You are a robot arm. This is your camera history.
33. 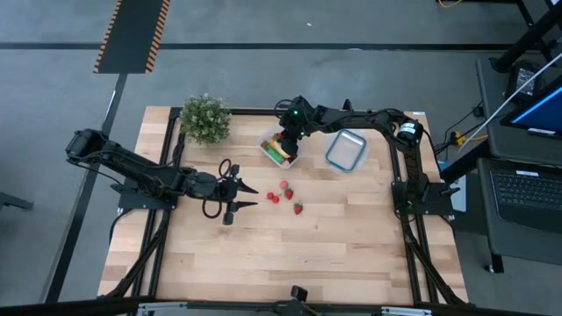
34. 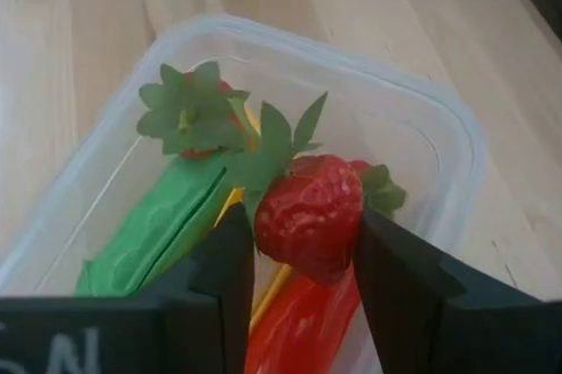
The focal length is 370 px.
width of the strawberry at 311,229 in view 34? 26 millimetres
